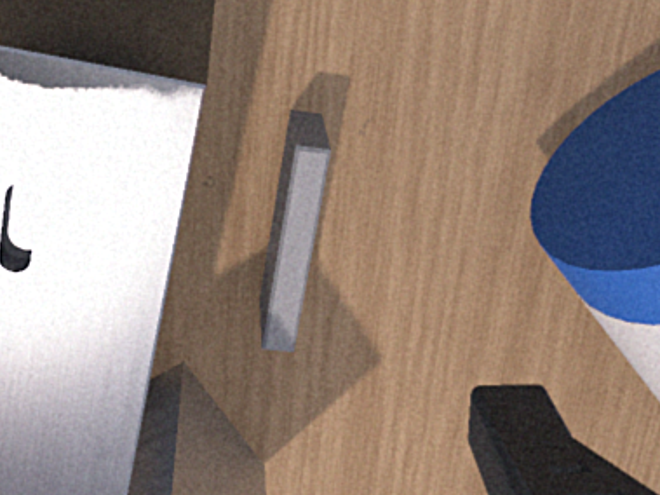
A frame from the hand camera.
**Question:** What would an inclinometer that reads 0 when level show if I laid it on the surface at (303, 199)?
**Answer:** 0 degrees

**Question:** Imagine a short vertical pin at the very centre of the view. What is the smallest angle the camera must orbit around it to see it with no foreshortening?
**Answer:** 61 degrees

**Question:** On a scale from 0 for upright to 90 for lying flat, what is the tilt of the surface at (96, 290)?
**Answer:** 90 degrees

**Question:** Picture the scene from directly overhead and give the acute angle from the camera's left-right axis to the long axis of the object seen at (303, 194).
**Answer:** 80 degrees

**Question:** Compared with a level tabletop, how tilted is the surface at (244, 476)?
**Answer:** 90 degrees

